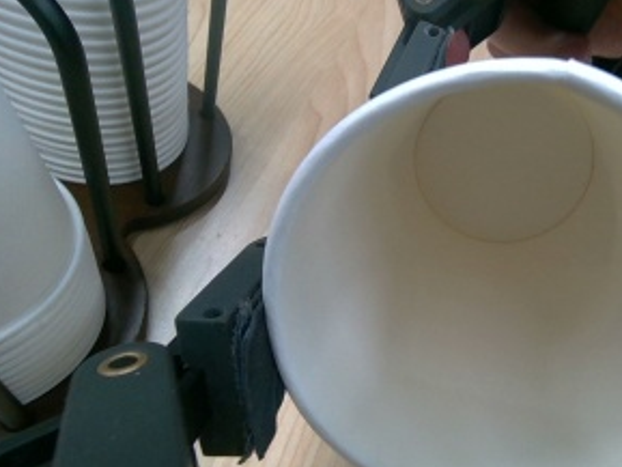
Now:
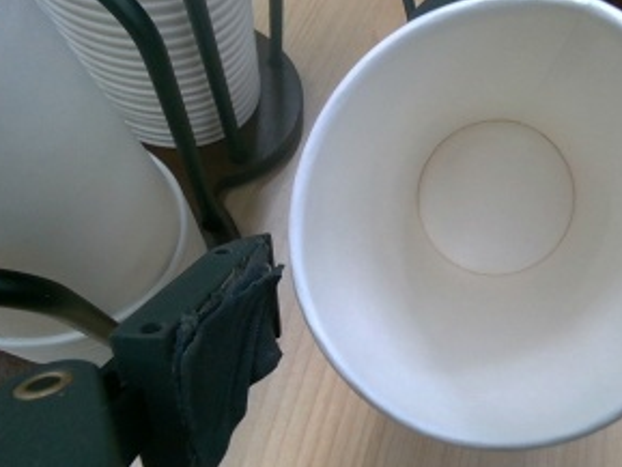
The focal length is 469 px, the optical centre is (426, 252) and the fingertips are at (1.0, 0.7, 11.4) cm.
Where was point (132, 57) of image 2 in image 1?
[50, 79]
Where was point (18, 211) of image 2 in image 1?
out of view
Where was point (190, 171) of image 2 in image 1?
[98, 208]
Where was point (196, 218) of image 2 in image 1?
[97, 256]
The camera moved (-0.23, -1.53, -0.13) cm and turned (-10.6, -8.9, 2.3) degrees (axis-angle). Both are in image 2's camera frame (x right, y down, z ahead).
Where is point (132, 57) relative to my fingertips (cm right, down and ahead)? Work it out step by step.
Match in image 1: (50, 79)
Lens distortion: small
With the camera's turn undone = (50, 79) rotated by (10.6, 8.9, -2.3) degrees = (125, 12)
Parallax in y = 12 - 57 = -45 px
Pixels from centre = 12 - 252 = -240 px
Depth = (focal length * move down - pixels from centre * move ahead) / parallax = (469 * (-1.53) - (-240) * (-0.13)) / (-45) = (-717.57 - 31.2) / (-45) = -748.77 / (-45) = 16.6 cm
Right of the camera = (x - centre x) * depth / focal length = (132 - 426) * 16.6 / 469 = -10.4 cm
Down from the camera = (y - centre y) * depth / focal length = (57 - 252) * 16.6 / 469 = -6.9 cm
Offset = (right, down, depth) - fingertips = (-10.4, -6.9, 16.6) - (1.0, 0.7, 11.4) = (-11.4, -7.6, 5.2) cm
Would closing now pinch that exact spot? no
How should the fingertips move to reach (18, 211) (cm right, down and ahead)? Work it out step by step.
Match in image 1: out of view, so can't triangulate
Estimated depth ≈ 9.7 cm
Right of the camera = (x - centre x) * depth / focal length = (18 - 426) * 9.7 / 469 = -8.4 cm
Down from the camera = (y - centre y) * depth / focal length = (211 - 252) * 9.7 / 469 = -0.8 cm
Offset = (right, down, depth) - fingertips = (-8.4, -0.8, 9.7) - (1.0, 0.7, 11.4) = (-9.4, -1.5, -1.7) cm
Would closing now pinch that exact spot? no
